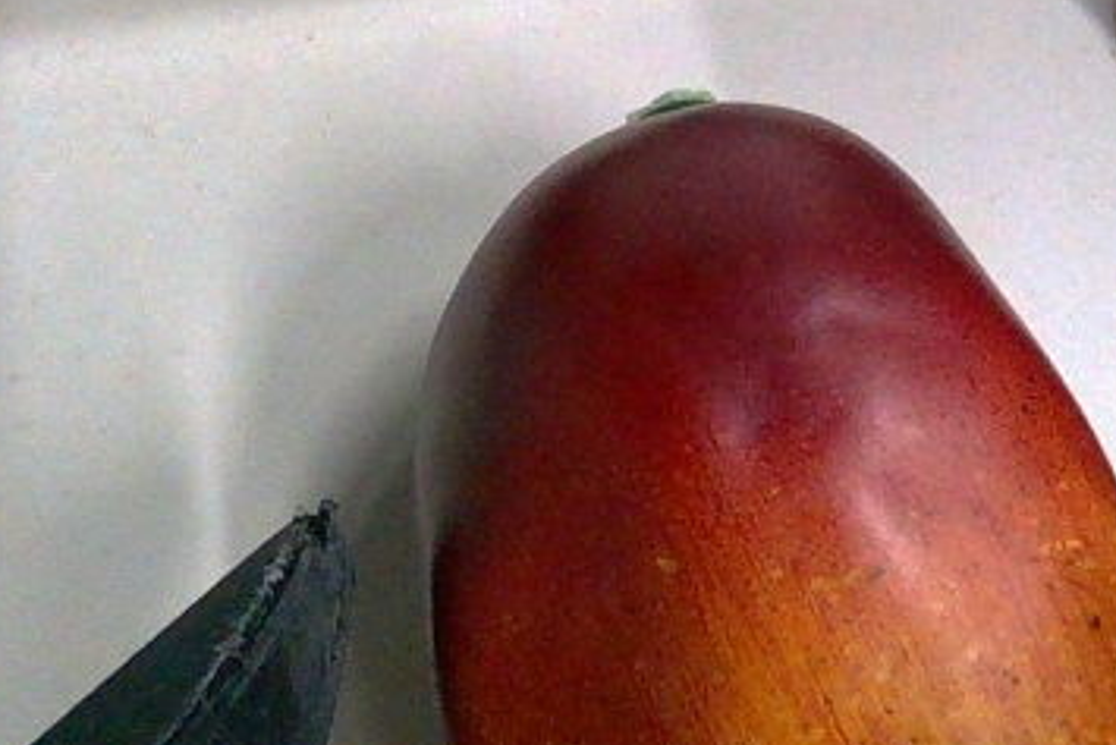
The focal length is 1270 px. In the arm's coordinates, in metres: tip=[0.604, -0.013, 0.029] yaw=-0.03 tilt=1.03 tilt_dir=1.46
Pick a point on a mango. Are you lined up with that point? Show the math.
Mango: at (806, 529)
Spot straight below the gripper: (849, 527)
Error right in the image ≈ -0.005 m
Error up in the image ≈ -0.003 m
Image right, in the arm's axes = (cos(yaw), sin(yaw)) = (cos(-0.03), sin(-0.03)) = (1.000, -0.030)
Image up, in the arm's axes = (-sin(yaw), cos(yaw)) = (0.030, 1.000)
Move = error right · image right + error up · image up = -0.005 · (1.000, -0.030) + (-0.003) · (0.030, 1.000) = (-0.005, -0.003) m
Goal = tip + move = (0.604, -0.013) + (-0.005, -0.003) = (0.599, -0.016) m
Length of the move = √((-0.005)² + (-0.003)²) = 0.006 m
Lined up (within 0.02 m)? 0.006 < 0.02, so yes
